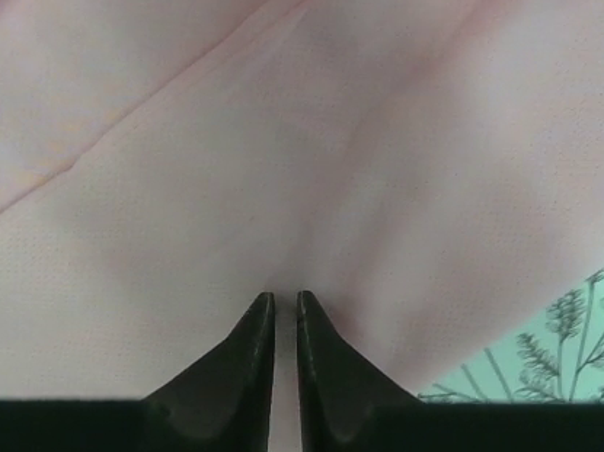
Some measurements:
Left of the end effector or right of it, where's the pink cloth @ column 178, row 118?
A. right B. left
B. left
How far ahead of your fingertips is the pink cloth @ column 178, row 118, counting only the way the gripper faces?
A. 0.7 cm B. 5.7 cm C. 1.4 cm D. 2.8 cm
D. 2.8 cm
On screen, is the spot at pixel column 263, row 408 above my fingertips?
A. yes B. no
B. no
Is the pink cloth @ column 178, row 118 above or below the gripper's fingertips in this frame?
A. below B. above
B. above
